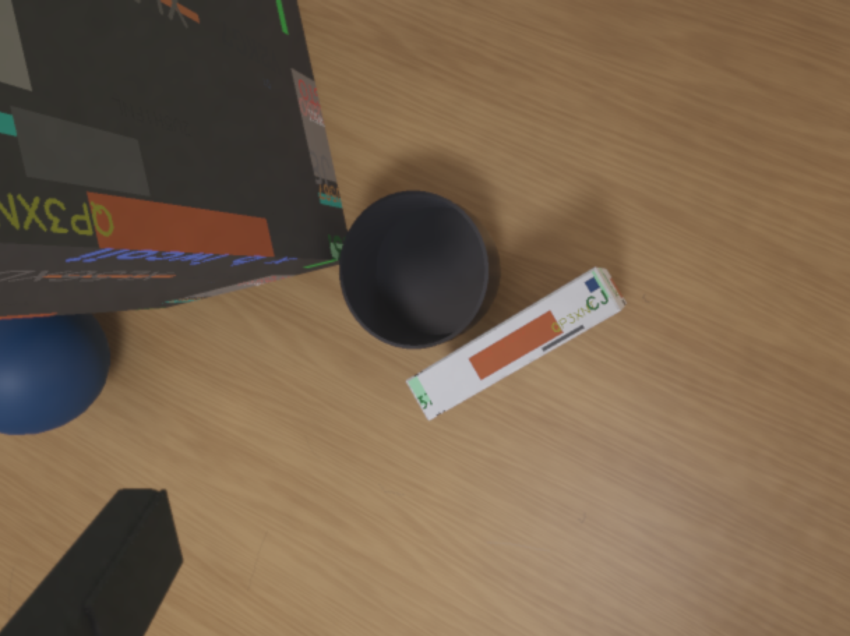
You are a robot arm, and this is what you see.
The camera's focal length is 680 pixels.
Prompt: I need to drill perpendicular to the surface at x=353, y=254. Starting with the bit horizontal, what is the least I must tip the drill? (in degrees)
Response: 1

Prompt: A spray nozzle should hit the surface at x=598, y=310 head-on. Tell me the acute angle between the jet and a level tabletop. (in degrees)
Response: 89

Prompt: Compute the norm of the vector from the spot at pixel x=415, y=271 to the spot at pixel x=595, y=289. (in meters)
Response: 0.09

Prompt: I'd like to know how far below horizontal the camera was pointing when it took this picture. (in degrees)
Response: 71

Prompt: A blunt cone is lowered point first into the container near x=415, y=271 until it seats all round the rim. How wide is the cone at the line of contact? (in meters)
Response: 0.06

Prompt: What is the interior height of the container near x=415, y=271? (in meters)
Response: 0.03

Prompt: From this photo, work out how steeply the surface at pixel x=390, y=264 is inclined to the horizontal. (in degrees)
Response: 0

